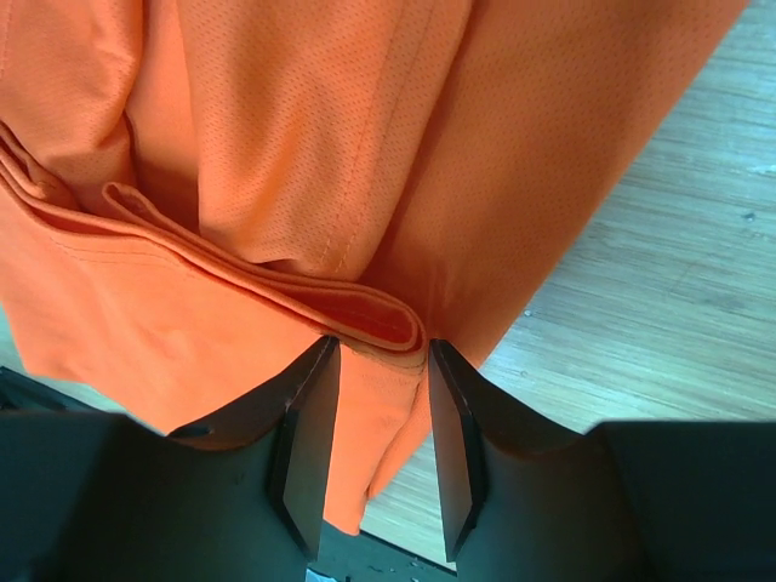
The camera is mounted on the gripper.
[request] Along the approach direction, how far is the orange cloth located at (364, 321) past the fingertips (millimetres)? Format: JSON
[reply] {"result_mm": 6}
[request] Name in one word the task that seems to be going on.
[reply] Folding
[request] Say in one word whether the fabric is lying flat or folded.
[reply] Folded
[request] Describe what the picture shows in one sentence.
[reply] Two dark gripper fingers are at the edge of a folded piece of orange fabric with a fine dotted texture, lying on a pale, wood-grained surface.
